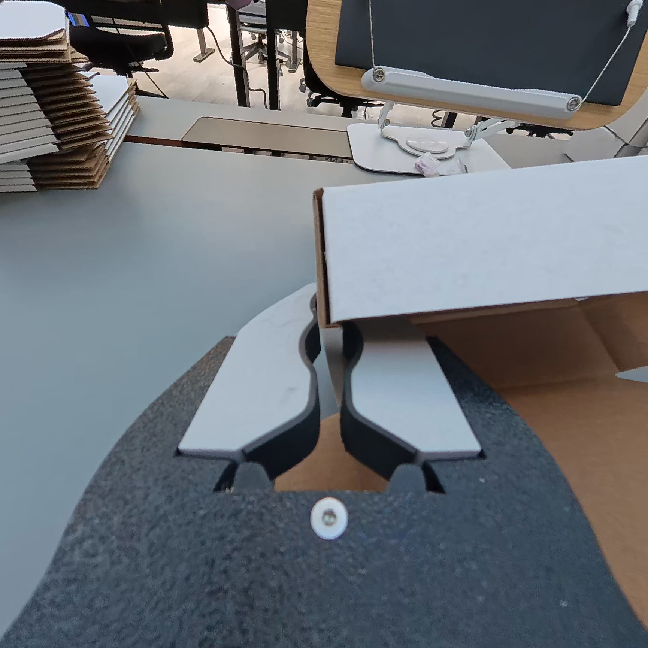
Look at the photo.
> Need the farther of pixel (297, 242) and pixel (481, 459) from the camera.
pixel (297, 242)
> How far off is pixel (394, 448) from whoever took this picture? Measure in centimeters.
6.6
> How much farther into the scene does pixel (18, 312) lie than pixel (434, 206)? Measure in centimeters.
12.1
